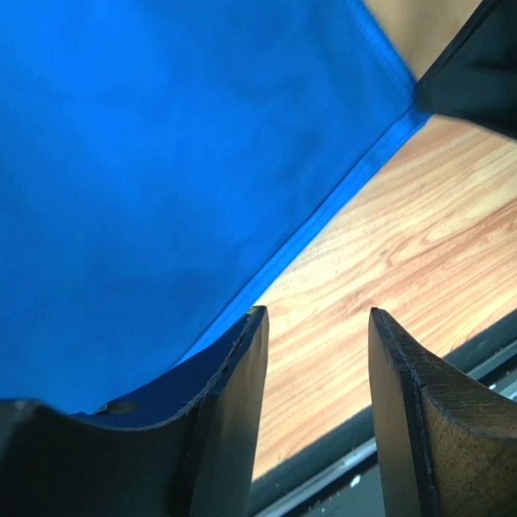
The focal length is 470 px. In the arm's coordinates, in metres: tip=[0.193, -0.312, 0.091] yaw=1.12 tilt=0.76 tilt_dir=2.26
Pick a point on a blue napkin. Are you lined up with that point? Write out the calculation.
Blue napkin: at (117, 148)
Spot straight below the gripper: (255, 270)
Offset right in the image ≈ -0.058 m
Offset up in the image ≈ 0.055 m
Image right, in the arm's axes = (cos(yaw), sin(yaw)) = (cos(1.12), sin(1.12)) = (0.436, 0.900)
Image up, in the arm's axes = (-sin(yaw), cos(yaw)) = (-0.900, 0.436)
Move = offset right × image right + offset up × image up = -0.058 × (0.436, 0.900) + 0.055 × (-0.900, 0.436) = (-0.075, -0.028) m
Goal = tip + move = (0.193, -0.312) + (-0.075, -0.028) = (0.118, -0.340) m
Distance to move = √((-0.075)² + (-0.028)²) = 0.080 m
Lined up (within 0.02 m)? 0.080 ≥ 0.02, so no
